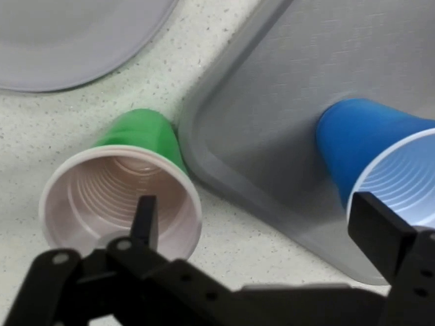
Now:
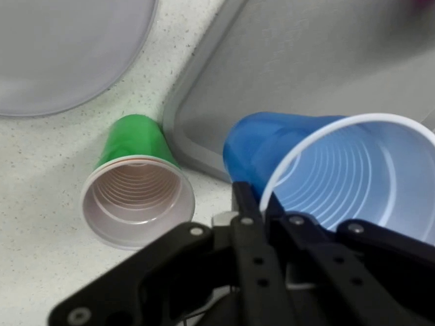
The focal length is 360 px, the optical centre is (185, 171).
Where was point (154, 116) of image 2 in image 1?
[169, 115]
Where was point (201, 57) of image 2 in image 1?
[239, 46]
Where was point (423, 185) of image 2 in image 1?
out of view
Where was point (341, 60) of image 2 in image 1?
[420, 75]
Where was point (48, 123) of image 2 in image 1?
[40, 105]
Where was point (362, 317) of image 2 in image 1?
on the gripper
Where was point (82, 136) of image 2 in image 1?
[79, 127]
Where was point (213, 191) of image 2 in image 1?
[230, 222]
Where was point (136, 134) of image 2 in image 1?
[143, 127]
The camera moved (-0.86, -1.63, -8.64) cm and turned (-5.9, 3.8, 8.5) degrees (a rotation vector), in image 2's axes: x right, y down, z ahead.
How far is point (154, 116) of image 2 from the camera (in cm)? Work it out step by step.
Same point in image 1: (169, 115)
Lens distortion: small
With the camera's turn undone = (169, 115) rotated by (5.9, -3.8, -8.5) degrees = (133, 81)
Disparity in y = 81 - 116 = -35 px
Pixels from centre = 81 - 171 = -90 px
Depth = (focal length * move down - pixels from centre * move ahead) / disparity = (360 * (-1.63) - (-90) * (-8.64)) / (-35) = (-586.8 - 777.6) / (-35) = -1364.4 / (-35) = 39.0 cm
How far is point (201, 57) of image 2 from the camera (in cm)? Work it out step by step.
Same point in image 1: (239, 46)
Lens distortion: small
With the camera's turn undone = (239, 46) rotated by (5.9, -3.8, -8.5) degrees = (194, -1)
Disparity in y = -1 - 57 = -58 px
Pixels from centre = -1 - 171 = -172 px
Depth = (focal length * move down - pixels from centre * move ahead) / disparity = (360 * (-1.63) - (-172) * (-8.64)) / (-58) = (-586.8 - 1486.08) / (-58) = -2072.88 / (-58) = 35.7 cm
